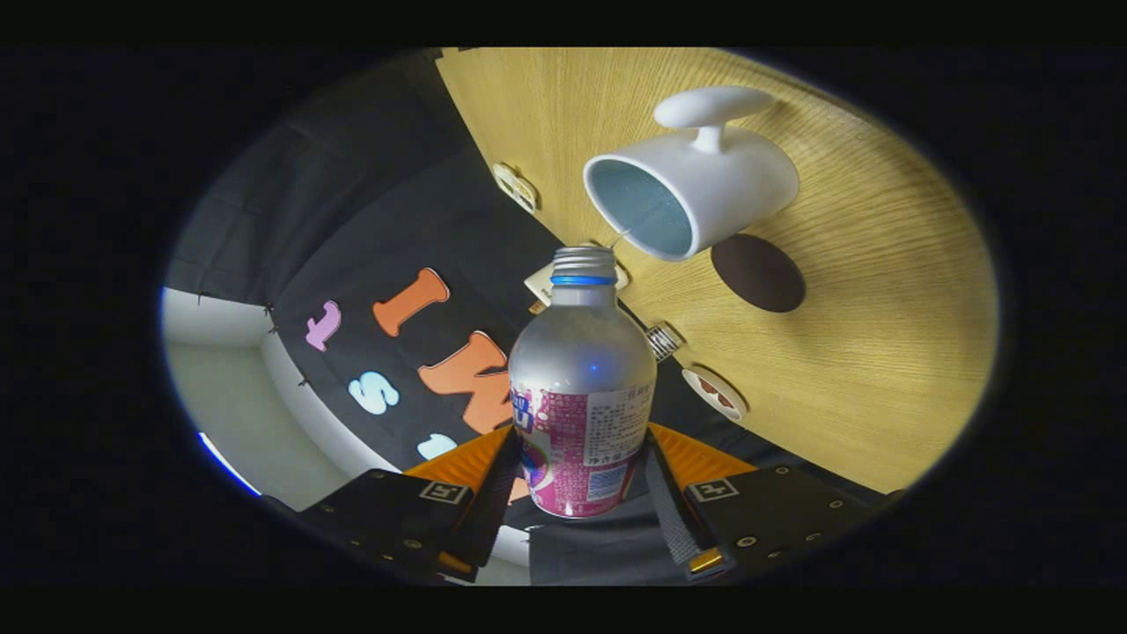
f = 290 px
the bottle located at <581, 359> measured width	2.3 inches
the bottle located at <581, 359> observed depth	4.0 inches
